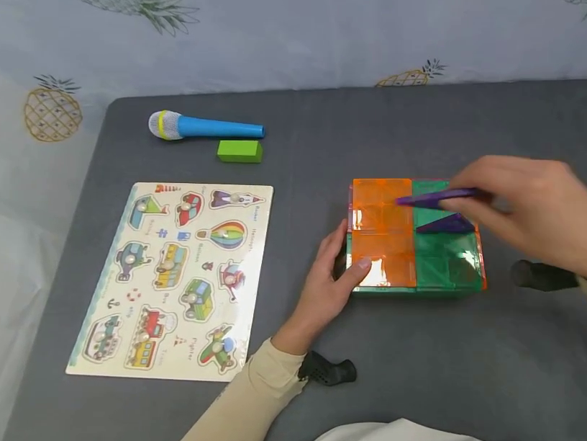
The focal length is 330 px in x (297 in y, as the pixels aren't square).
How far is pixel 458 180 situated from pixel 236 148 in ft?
1.248

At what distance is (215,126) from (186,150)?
68 millimetres

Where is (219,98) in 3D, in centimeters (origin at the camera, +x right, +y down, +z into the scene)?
(-13.1, -24.6, 62.4)

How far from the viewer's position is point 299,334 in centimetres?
37.7

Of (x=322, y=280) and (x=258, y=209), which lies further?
(x=258, y=209)

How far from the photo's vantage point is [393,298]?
1.406 ft

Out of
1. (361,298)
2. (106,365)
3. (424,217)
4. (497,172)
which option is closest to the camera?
(497,172)

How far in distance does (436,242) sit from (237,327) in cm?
28.8

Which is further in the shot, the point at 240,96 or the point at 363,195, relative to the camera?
the point at 240,96

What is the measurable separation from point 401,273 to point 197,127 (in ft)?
1.358

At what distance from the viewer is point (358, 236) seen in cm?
40.3

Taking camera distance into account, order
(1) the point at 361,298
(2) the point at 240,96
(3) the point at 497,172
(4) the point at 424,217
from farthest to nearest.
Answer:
(2) the point at 240,96
(1) the point at 361,298
(4) the point at 424,217
(3) the point at 497,172

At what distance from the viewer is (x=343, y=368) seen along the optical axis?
394mm

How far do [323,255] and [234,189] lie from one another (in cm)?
20.7

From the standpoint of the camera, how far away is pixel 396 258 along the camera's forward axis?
1.253 ft

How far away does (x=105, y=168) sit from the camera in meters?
0.602

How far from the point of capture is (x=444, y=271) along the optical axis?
14.38 inches

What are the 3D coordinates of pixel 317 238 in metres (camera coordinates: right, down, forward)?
(0.037, 0.030, 0.497)

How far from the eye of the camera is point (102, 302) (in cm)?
51.7

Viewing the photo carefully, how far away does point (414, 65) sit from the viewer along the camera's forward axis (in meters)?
0.522

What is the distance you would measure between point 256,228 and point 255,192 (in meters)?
0.065

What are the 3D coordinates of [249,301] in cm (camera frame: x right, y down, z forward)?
(-5.7, 12.3, 48.0)

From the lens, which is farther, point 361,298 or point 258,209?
point 258,209
